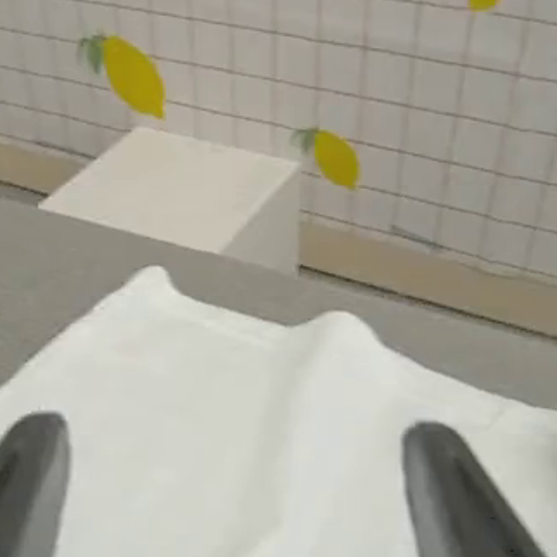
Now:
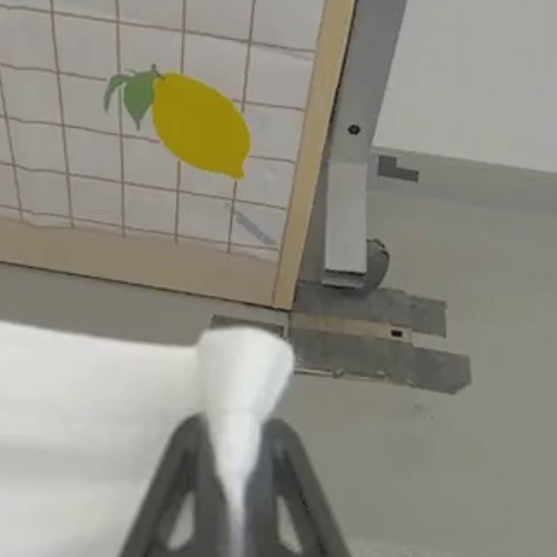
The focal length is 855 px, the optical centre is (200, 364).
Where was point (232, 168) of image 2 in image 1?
out of view
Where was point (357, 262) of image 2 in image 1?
out of view
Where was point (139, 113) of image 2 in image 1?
out of view
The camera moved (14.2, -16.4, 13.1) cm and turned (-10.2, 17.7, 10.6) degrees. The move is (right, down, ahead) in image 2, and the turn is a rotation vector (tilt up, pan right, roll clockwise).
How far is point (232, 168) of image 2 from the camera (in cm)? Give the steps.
Same point in image 1: out of view, so can't triangulate
Depth ≈ 72.1 cm
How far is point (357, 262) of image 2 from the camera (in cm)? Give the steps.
Same point in image 1: out of view, so can't triangulate
Depth ≈ 79.4 cm
